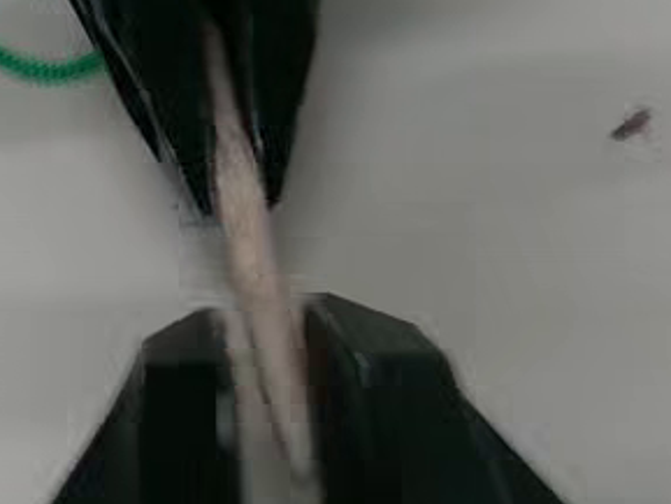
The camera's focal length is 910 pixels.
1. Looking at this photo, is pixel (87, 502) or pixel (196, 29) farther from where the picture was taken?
Pixel (196, 29)
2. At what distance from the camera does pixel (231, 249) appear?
3.8 inches
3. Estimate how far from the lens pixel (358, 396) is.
3.0 inches
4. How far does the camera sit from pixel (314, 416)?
3.3 inches
